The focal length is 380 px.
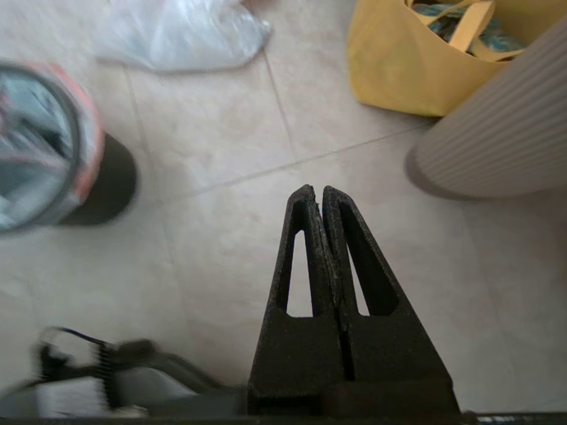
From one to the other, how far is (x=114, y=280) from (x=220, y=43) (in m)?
0.53

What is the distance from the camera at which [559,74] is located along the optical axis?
13.00 inches

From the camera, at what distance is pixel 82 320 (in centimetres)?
79.1

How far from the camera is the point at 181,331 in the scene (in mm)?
783

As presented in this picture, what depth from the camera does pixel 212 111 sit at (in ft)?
2.67

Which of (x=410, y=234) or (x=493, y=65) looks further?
(x=410, y=234)

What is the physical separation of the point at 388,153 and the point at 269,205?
274 mm

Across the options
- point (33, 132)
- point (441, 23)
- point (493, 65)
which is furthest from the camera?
point (33, 132)

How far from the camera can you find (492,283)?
2.521 ft

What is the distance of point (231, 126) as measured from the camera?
0.81 m

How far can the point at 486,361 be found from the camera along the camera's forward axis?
2.490ft

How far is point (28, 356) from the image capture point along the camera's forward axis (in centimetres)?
78.8

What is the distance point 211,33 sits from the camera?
0.73m

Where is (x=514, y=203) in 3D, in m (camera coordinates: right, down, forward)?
(0.482, -0.018, 0.776)

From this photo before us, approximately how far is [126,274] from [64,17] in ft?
1.96

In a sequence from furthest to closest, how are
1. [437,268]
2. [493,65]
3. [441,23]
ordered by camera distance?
[437,268], [441,23], [493,65]

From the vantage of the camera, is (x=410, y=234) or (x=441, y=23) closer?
(x=441, y=23)

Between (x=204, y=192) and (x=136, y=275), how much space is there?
0.22 meters

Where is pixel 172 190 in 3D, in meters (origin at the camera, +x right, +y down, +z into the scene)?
(-0.236, -0.047, 0.808)

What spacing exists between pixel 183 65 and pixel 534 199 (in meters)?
0.78

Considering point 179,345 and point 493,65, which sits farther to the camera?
point 179,345

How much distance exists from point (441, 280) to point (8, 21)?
111.4cm

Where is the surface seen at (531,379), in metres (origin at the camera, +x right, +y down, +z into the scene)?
(0.508, 0.343, 0.755)
